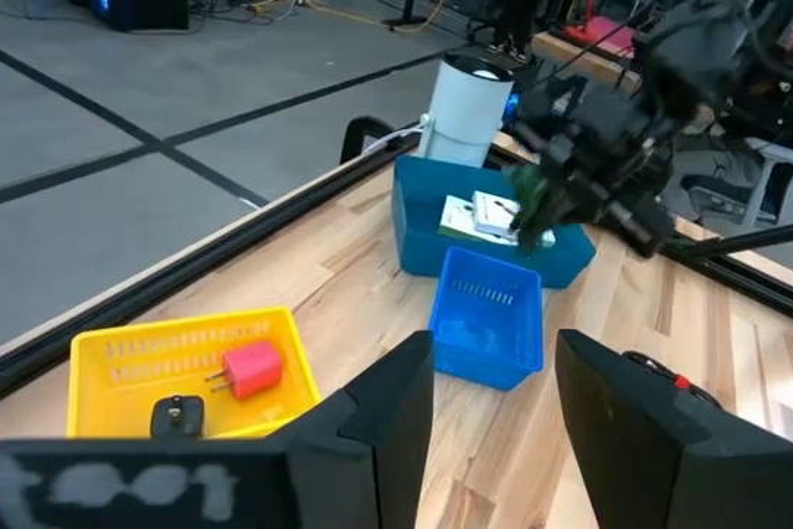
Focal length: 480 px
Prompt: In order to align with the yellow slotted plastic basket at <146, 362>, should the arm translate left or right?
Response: left

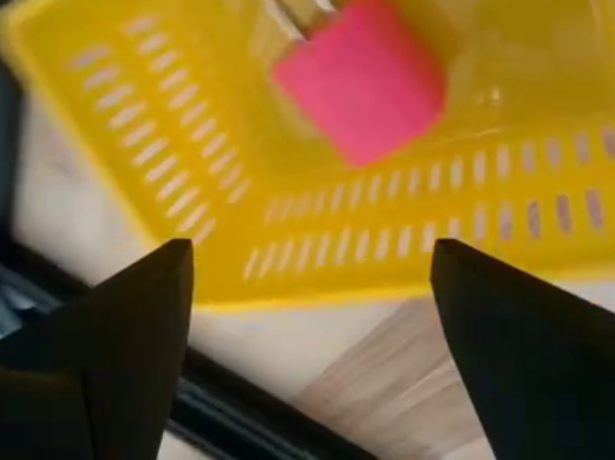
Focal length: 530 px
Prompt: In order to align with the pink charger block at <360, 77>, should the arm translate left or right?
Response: right

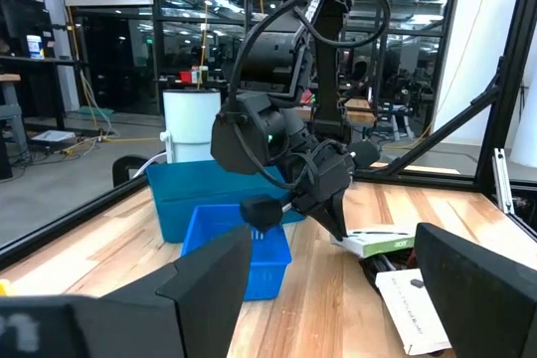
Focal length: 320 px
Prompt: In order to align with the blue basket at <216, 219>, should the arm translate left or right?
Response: left

